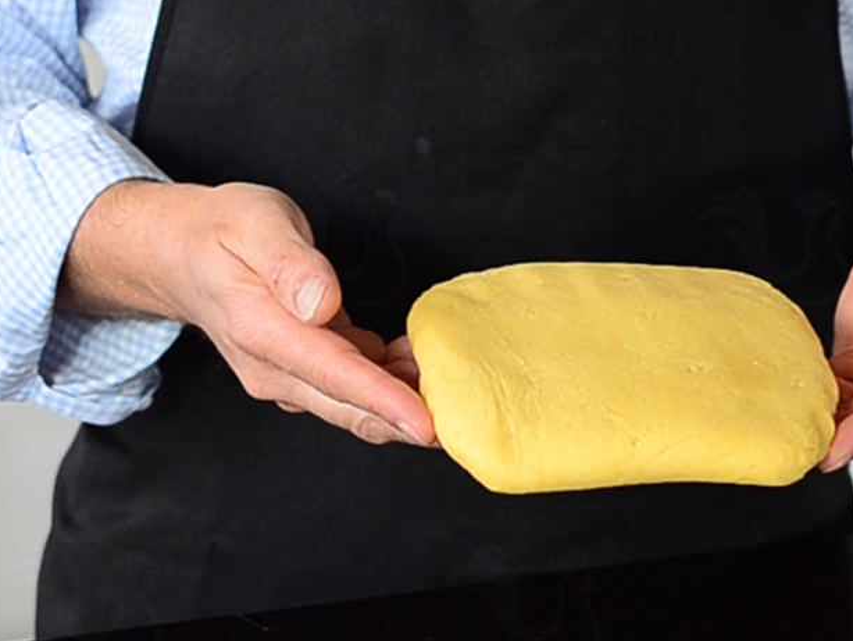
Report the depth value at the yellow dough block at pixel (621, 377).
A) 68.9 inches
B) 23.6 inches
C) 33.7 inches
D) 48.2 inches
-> D
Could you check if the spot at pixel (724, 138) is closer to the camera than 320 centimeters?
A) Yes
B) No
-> A
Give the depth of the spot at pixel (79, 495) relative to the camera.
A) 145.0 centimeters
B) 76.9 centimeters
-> A
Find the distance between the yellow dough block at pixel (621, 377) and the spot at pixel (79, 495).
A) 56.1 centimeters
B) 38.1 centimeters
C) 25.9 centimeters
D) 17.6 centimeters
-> B
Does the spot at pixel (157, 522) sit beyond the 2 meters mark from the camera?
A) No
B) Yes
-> A
